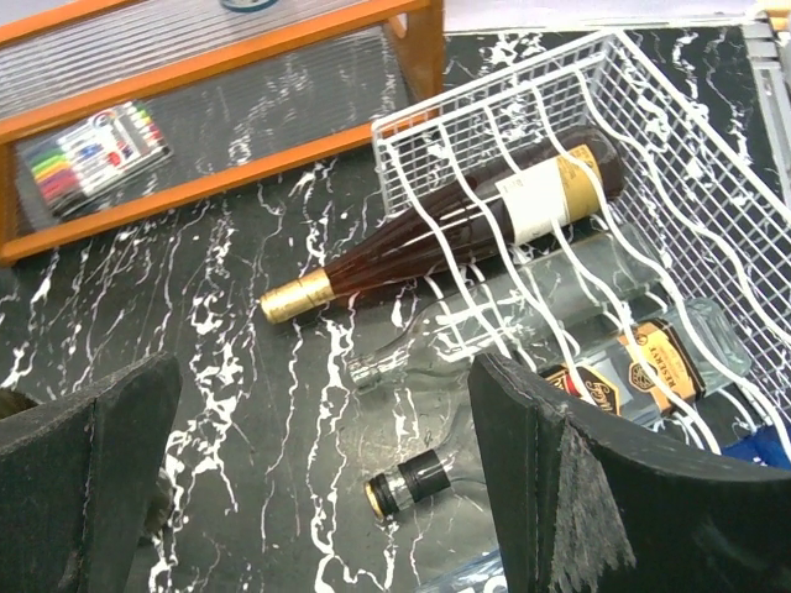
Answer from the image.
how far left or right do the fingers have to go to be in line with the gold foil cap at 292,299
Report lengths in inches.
left 1.6 inches
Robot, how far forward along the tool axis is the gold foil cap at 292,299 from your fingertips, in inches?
about 8.5 inches
